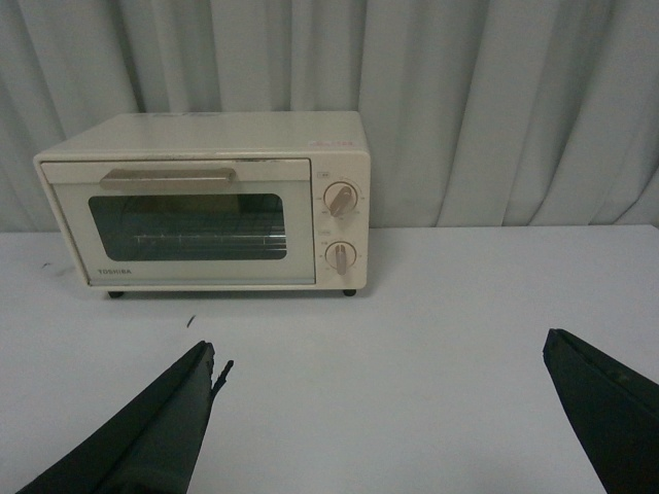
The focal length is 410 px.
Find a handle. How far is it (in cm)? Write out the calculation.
Pixel: (119, 179)
Opposite edges: (101, 180), (233, 178)
Span in pixels = √((233 - 101)² + (180 - 178)²) = 132 px
True span ≈ 13.1 cm
Depth = focal length · true span / span in pixels = 410 · 13.1 / 132 = 40.7 cm
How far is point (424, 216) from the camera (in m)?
0.653
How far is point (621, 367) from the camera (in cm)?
8.1
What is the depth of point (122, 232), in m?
0.463
